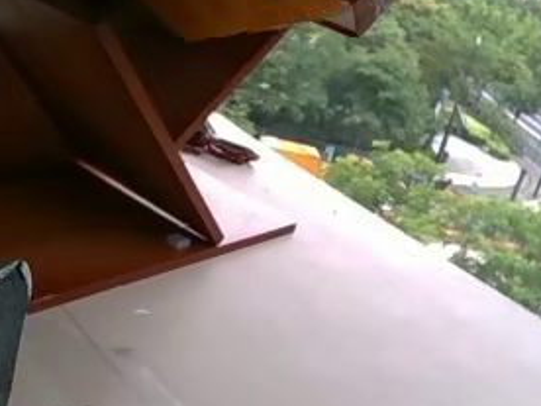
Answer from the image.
[INFO] sensor-to-point (383, 275) distance: 611mm.
[INFO] distance point (177, 287) to point (183, 214): 72mm.
[INFO] depth of point (373, 359): 475mm.
